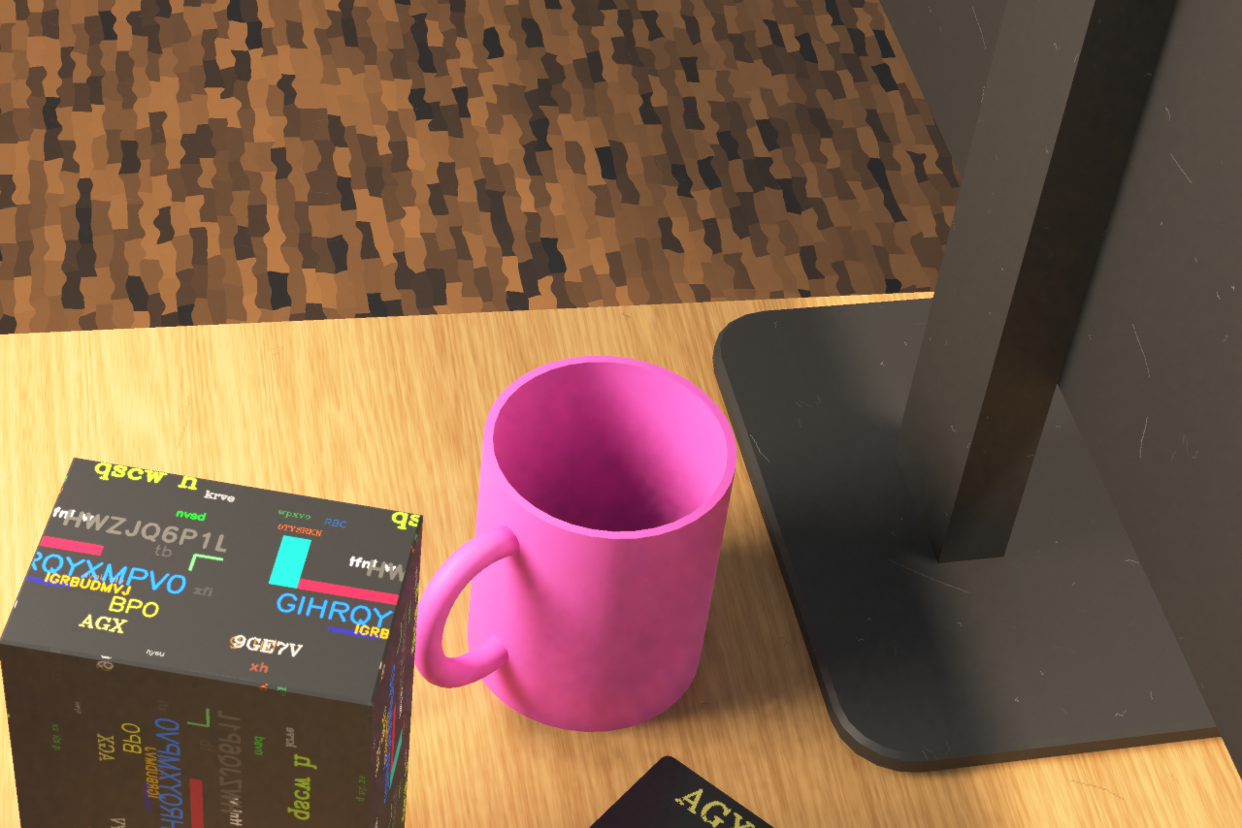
**Question:** Give me the depth of the mug at pixel (579, 589). [mm] Digits only.
**Answer:** 796

**Question:** Is the spot at pixel (926, 21) or the spot at pixel (423, 297) the nearer one?
**Answer:** spot at pixel (926, 21)

**Question:** Give the depth of the spot at pixel (324, 58) relative to the camera. [mm] Digits only.
**Answer:** 2542

**Question:** From where the camera stands, is the spot at pixel (282, 566) or the spot at pixel (545, 687) closer?
**Answer:** spot at pixel (282, 566)

**Question:** How far apart are the mug at pixel (579, 589) and the spot at pixel (946, 534) in real space, point to point in mm? Digits only.
**Answer:** 160

